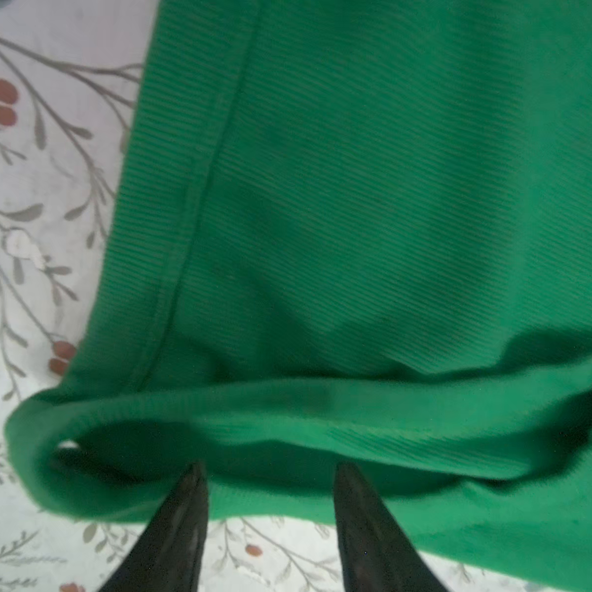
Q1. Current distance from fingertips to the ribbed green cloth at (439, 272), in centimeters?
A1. 7.7 centimeters.

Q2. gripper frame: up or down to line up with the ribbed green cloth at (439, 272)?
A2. Up.

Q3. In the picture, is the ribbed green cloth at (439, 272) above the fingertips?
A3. Yes.

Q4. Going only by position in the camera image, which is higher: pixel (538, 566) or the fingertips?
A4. The fingertips.

